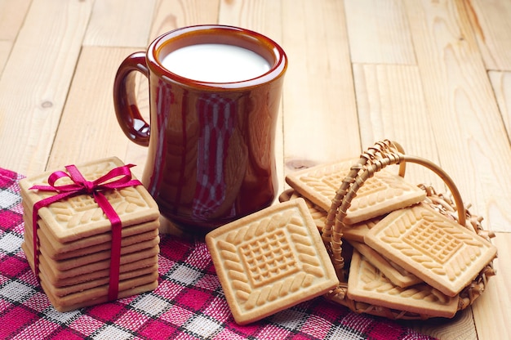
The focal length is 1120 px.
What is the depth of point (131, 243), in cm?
58.3
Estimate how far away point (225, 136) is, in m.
0.599
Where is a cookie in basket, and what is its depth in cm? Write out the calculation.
Pixel: (366, 198)
Opposite edges: (286, 180), (421, 199)
Span in the image = sqrt((421 - 286)^2 + (199 - 180)^2) = 136 px
Actual span: about 7.7 cm
Depth = focal length * actual span / span in the image = 1120 * 7.7 / 136 = 63.4 cm
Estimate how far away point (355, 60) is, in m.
0.881
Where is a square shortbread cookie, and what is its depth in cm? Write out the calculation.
Pixel: (271, 261)
Opposite edges: (220, 279), (322, 241)
Span in the image = sqrt((322 - 220)^2 + (279 - 241)^2) = 109 px
Actual span: about 5.8 cm
Depth = focal length * actual span / span in the image = 1120 * 5.8 / 109 = 59.6 cm
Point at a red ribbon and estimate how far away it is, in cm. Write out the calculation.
Pixel: (102, 202)
Opposite edges: (74, 166), (113, 298)
Span in the image = sqrt((113 - 74)^2 + (298 - 166)^2) = 138 px
Actual span: about 7.2 cm
Depth = focal length * actual span / span in the image = 1120 * 7.2 / 138 = 58.4 cm
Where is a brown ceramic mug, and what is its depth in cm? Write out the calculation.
Pixel: (206, 122)
Opposite edges: (203, 25), (210, 230)
Span in the image = sqrt((210 - 203)^2 + (230 - 25)^2) = 205 px
Actual span: about 11.2 cm
Depth = focal length * actual span / span in the image = 1120 * 11.2 / 205 = 61.2 cm
